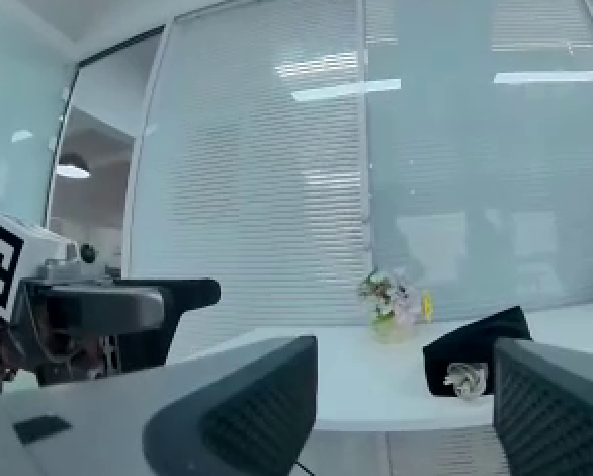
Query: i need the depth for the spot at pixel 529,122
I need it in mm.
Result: Maybe 831 millimeters.
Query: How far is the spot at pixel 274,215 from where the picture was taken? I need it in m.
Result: Estimated at 1.180 meters.
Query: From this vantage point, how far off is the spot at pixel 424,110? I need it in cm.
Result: It's about 99.5 centimeters away.
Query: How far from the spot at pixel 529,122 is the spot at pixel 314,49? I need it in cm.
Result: Somewhere around 96.2 centimeters.
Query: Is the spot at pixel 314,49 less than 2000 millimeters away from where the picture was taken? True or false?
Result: true
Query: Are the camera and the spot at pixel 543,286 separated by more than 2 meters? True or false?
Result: false
